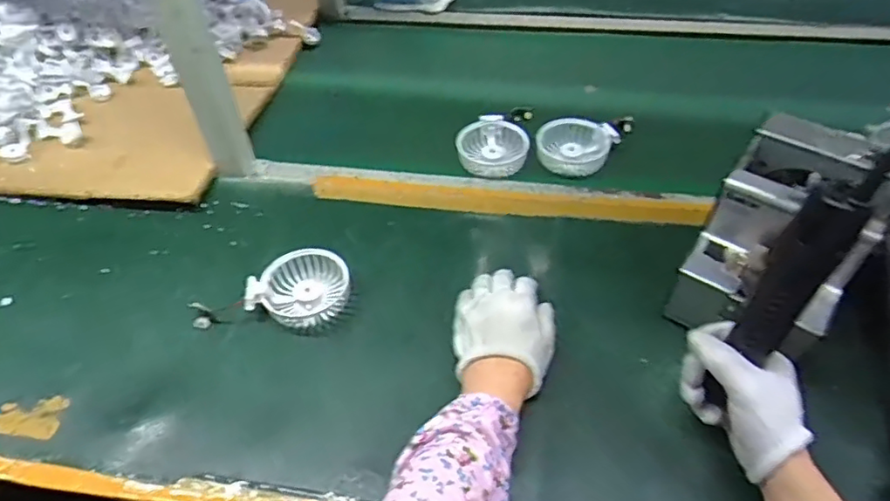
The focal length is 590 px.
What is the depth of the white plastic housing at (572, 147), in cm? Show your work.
Endpoints: (535, 140), (620, 140)
True size ≈ 11.0 cm
Size in pixels = 620 − 535 = 85 px
Distance = focal length × true size / size in pixels = 590 × 11.0 / 85 = 76.4 cm
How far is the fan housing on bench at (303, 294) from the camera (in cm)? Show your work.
Endpoints: (244, 289), (350, 289)
True size ≈ 11.3 cm
Size in pixels = 350 − 244 = 106 px
Distance = focal length × true size / size in pixels = 590 × 11.3 / 106 = 62.9 cm
